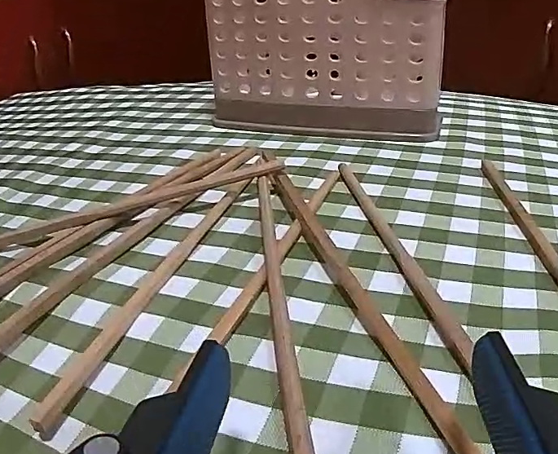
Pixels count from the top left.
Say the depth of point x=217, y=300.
That's 20.9 cm.
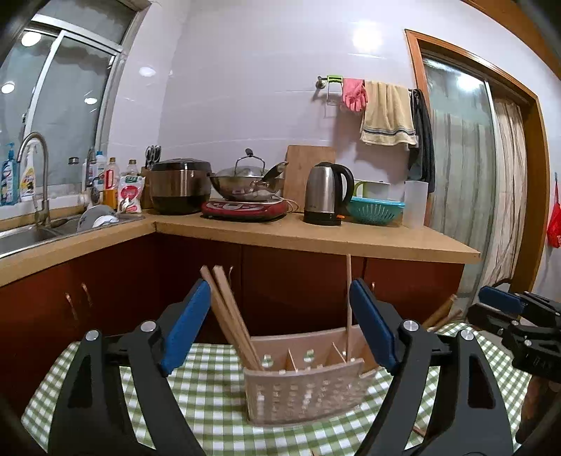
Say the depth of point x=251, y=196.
That's 82.6 cm.
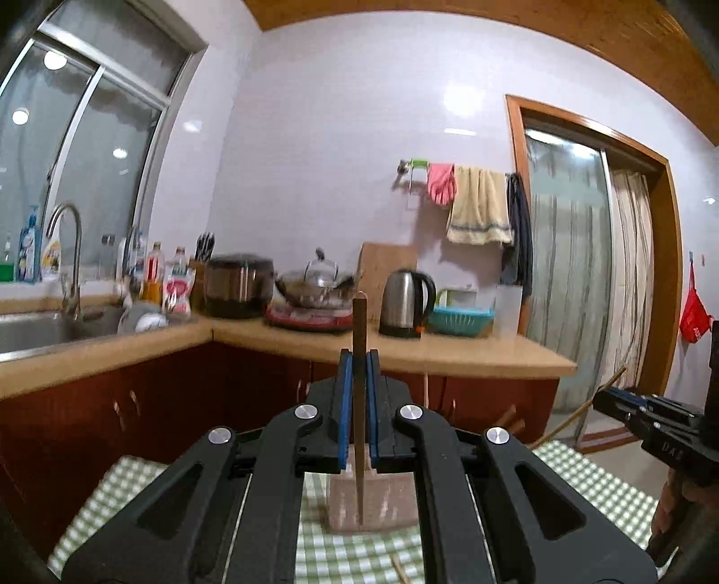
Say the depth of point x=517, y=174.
That's 106.7 cm.
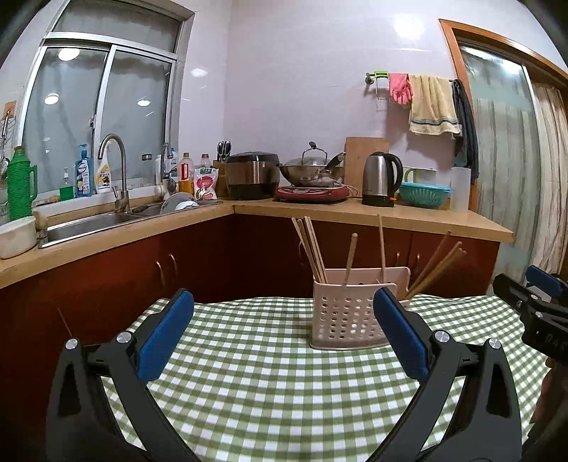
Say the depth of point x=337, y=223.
That's 75.1 cm.
